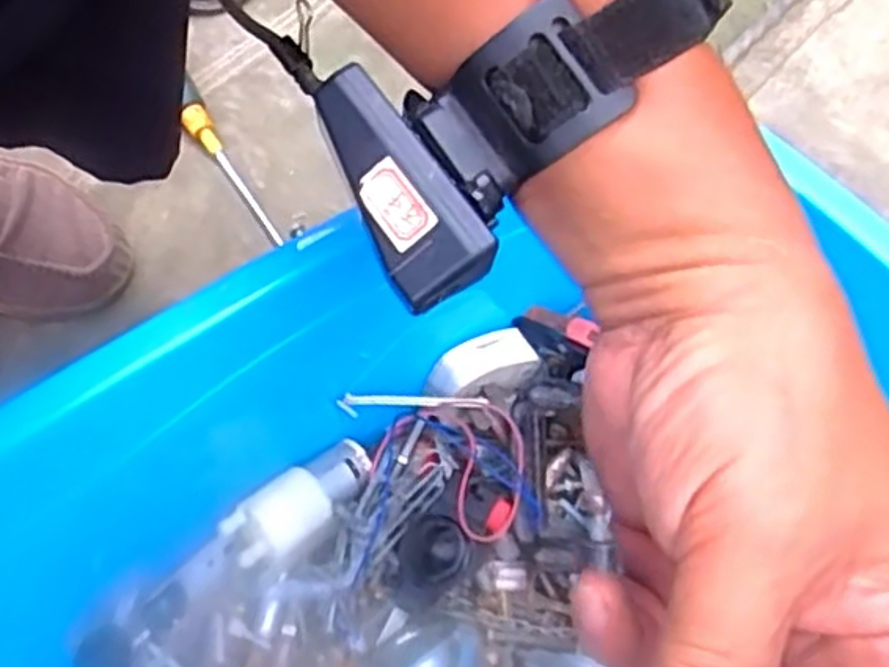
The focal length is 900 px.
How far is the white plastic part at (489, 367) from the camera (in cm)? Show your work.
Edges: (425, 386), (536, 354)
Physical span ~ 6.1 cm
Span in the image = sqrt((536 - 425)**2 + (386 - 354)**2) = 116 px
Depth = focal length * physical span / span in the image = 900 * 6.1 / 116 = 47.3 cm
